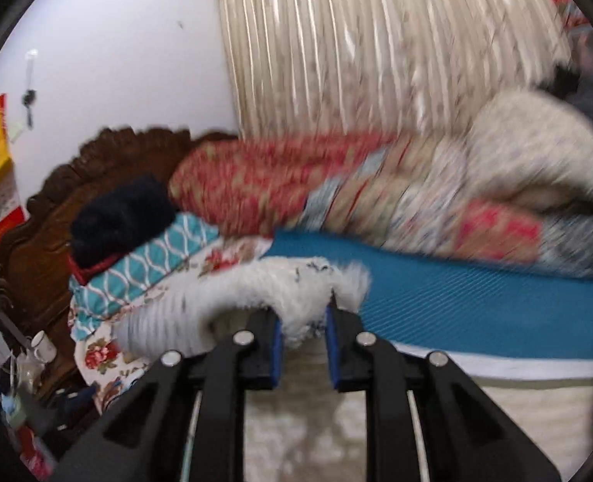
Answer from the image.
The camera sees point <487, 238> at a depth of 44 cm.
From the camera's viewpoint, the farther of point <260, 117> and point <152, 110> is point <260, 117>.
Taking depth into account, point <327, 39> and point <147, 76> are 94 cm apart.
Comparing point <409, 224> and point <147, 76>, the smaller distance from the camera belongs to point <409, 224>.
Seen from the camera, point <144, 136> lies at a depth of 90 cm.
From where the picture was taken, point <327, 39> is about 89 cm away.
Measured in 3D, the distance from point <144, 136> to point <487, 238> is 138 cm.
